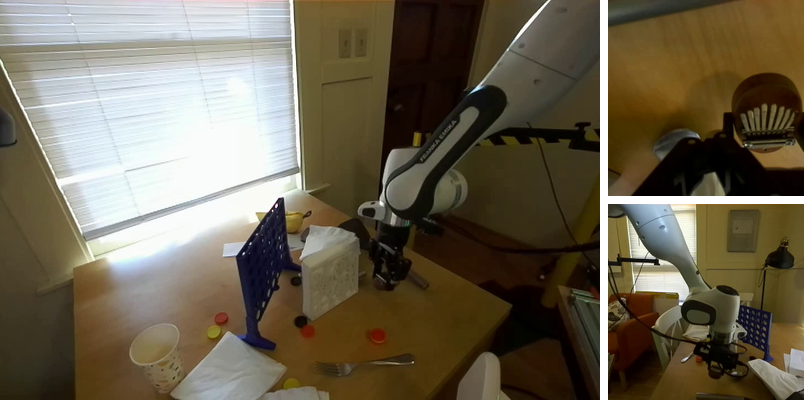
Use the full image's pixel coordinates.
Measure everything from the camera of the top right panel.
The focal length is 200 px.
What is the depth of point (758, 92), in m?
0.132
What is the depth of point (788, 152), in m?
0.233
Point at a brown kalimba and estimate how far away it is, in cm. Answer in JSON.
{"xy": [768, 93], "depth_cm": 13.3}
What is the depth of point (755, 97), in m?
0.134
